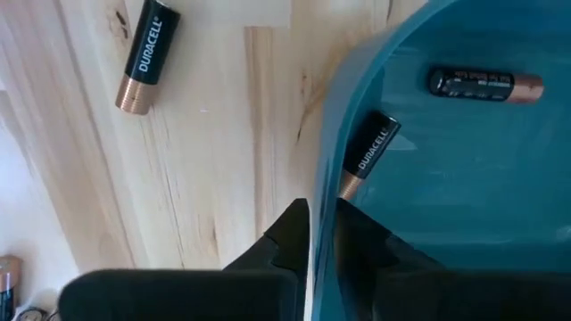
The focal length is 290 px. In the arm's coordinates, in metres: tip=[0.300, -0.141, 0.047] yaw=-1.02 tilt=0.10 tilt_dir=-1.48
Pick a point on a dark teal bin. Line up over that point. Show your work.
Dark teal bin: pixel (464, 178)
Going straight down, the gripper lands at: (300, 161)
Error right in the picture: about 0.094 m
Error up in the picture: about -0.013 m
Picture right, in the arm's axes = (cos(yaw), sin(yaw)) = (cos(-1.02), sin(-1.02)) = (0.523, -0.852)
Picture up, in the arm's axes = (-sin(yaw), cos(yaw)) = (0.852, 0.523)
Move = error right * picture right + error up * picture up = 0.094 * (0.523, -0.852) + (-0.013) * (0.852, 0.523) = (0.038, -0.087) m
New position = tip + move = (0.300, -0.141) + (0.038, -0.087) = (0.338, -0.228) m
Distance to move = sqrt(0.038^2 + (-0.087)^2) = 0.095 m
Lined up already (within 0.02 m)? 0.095 >= 0.02, so no
